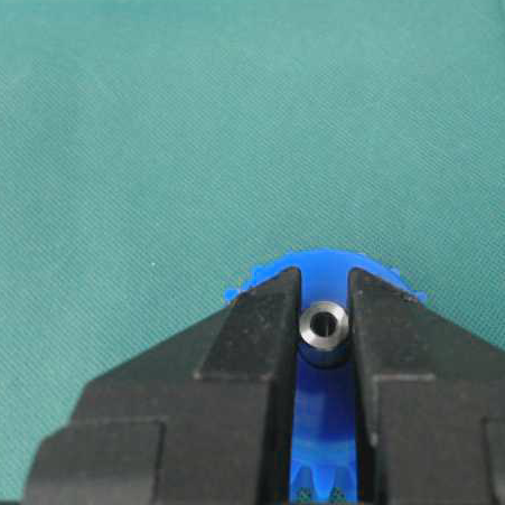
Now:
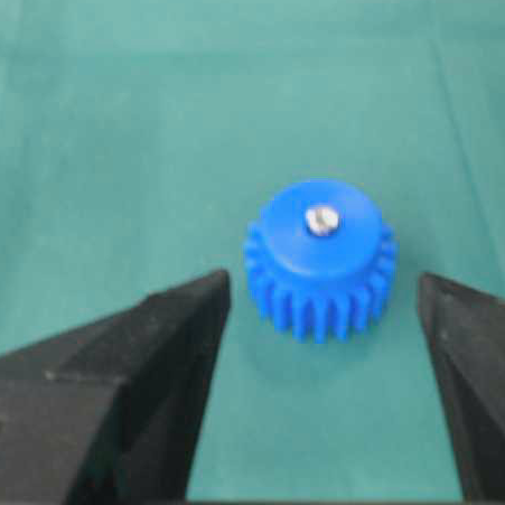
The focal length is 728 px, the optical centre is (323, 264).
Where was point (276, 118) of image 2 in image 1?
[256, 111]
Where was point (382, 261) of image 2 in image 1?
hidden
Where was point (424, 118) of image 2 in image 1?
[484, 114]
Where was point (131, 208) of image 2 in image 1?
[24, 264]
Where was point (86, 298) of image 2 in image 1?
out of view
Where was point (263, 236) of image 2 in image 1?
hidden
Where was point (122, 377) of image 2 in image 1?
on the gripper
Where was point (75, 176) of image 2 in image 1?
out of view
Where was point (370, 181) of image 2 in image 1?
[400, 221]
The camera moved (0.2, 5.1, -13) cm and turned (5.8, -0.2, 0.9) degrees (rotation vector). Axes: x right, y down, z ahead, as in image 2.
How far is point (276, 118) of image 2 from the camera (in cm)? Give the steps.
Match in image 1: (256, 111)
Lens distortion: small
Without the rotation = (256, 111) rotated by (-5.8, 0.2, -0.9) degrees = (258, 188)
Shift in y = 188 − 118 = 70 px
Pixels from centre = 188 − 264 = -76 px
Depth = (focal length × move down − pixels from centre × move ahead) / shift = (728 × 5.1 − (-76) × (-13)) / 70 = (3712.8 − 988) / 70 = 2724.8 / 70 = 38.9 cm
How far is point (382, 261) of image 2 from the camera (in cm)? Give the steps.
Match in image 1: hidden, so can't triangulate
Depth ≈ 30.3 cm
